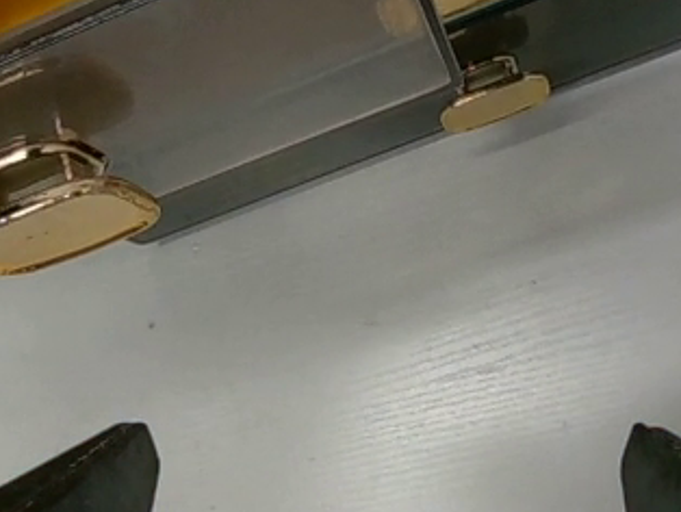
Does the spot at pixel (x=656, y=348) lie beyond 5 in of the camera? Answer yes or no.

yes

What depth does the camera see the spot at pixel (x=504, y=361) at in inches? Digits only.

13.0

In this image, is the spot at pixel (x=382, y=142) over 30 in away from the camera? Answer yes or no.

no

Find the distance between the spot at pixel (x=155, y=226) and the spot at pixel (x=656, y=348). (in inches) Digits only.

8.1

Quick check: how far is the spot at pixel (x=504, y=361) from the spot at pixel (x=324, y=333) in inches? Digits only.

2.9

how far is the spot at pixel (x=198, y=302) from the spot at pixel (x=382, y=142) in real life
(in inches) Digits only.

4.1

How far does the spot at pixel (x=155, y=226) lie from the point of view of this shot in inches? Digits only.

14.3

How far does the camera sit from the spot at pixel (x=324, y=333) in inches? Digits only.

13.9

